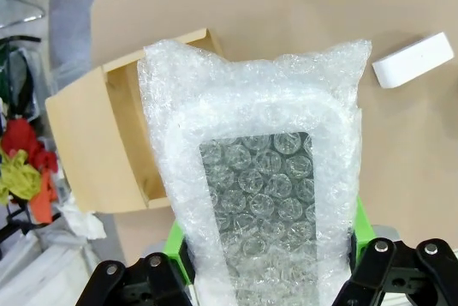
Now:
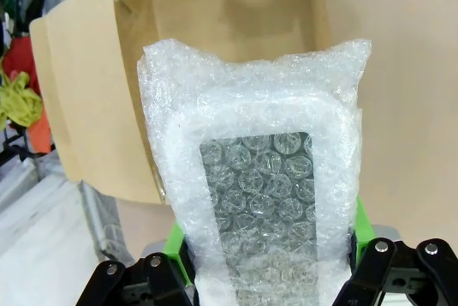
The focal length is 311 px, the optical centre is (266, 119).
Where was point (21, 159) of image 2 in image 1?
[24, 233]
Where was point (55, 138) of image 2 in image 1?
[69, 185]
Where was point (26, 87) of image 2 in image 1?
[25, 163]
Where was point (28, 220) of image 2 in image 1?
[38, 283]
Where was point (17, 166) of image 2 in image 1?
[20, 240]
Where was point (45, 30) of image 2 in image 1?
[57, 106]
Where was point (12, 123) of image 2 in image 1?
[14, 197]
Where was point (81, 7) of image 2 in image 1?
[84, 88]
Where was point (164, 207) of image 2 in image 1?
[152, 224]
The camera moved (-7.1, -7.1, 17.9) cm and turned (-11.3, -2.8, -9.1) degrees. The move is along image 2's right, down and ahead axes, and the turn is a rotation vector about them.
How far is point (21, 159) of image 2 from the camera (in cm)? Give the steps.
In image 1: (24, 233)
Lens distortion: too large to triangulate
Depth ≈ 148.4 cm
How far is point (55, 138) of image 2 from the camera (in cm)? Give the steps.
In image 1: (69, 185)
Lens distortion: too large to triangulate
Depth ≈ 36.4 cm
